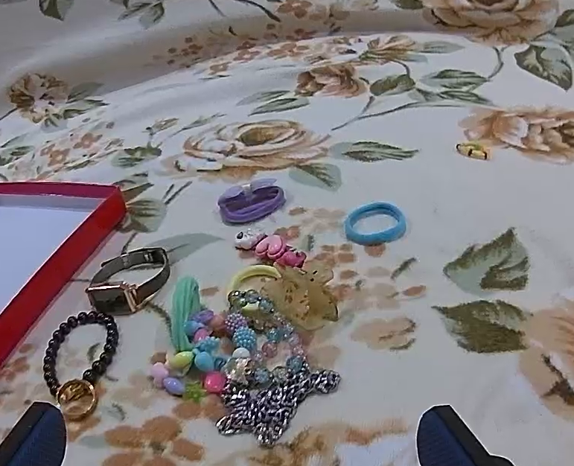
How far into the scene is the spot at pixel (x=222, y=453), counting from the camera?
0.188 metres.

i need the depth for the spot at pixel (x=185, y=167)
0.425 metres.

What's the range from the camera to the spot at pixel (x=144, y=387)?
0.226 metres.

